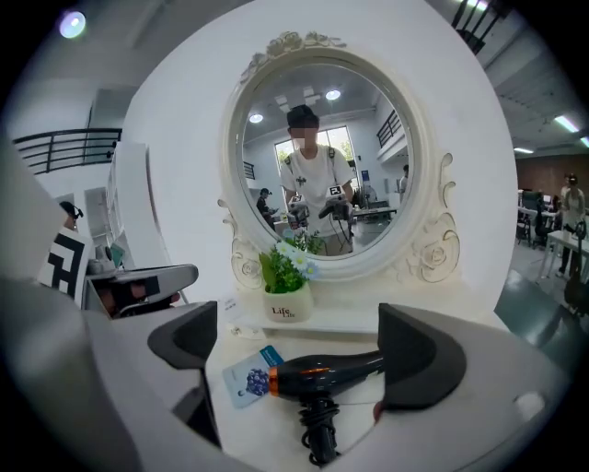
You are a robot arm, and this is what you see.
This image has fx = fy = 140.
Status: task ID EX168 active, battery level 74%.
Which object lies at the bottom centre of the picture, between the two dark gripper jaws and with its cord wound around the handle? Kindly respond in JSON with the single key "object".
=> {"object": "hair dryer"}
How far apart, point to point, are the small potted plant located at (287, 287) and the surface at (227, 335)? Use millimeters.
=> 306 millimetres.
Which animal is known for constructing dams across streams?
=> The beaver.
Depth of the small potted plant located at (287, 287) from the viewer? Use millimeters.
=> 299 millimetres.
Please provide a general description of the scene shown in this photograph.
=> The photograph shows a white vanity with an ornate oval mirror, in which a person wearing a cap and a white shirt is reflected. A small potted plant stands before the mirror, and a black hair dryer and a blue card lie on the surface in front of it. An open indoor space with tables and other people is visible in the background.
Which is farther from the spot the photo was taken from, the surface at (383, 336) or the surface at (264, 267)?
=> The surface at (264, 267).
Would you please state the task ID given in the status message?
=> The task ID is EX168.
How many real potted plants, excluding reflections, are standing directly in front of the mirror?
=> There is one potted plant in front of the mirror.
